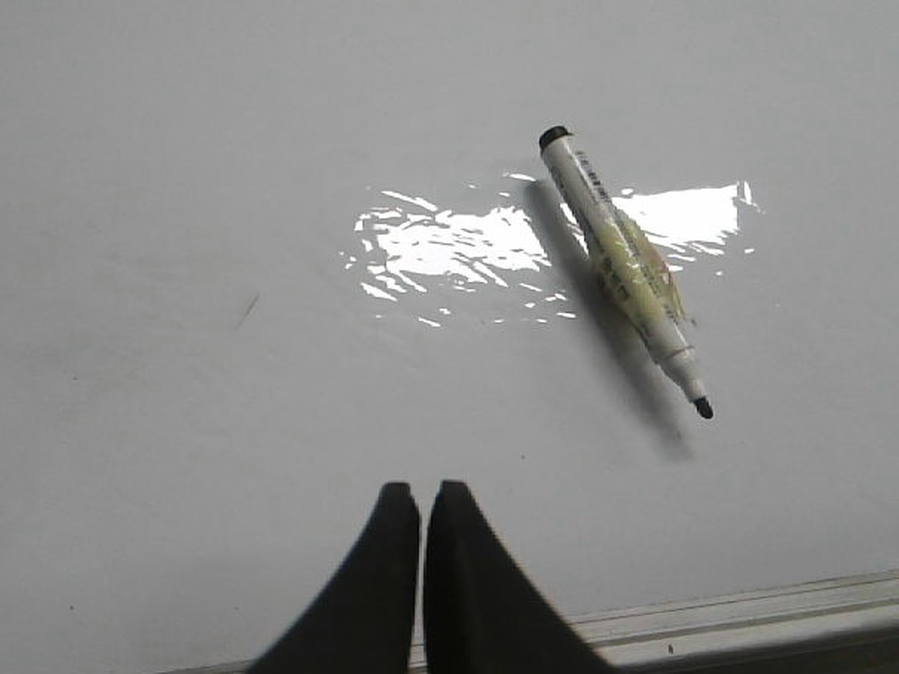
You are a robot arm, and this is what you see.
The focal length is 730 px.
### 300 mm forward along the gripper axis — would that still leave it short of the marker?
no

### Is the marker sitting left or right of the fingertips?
right

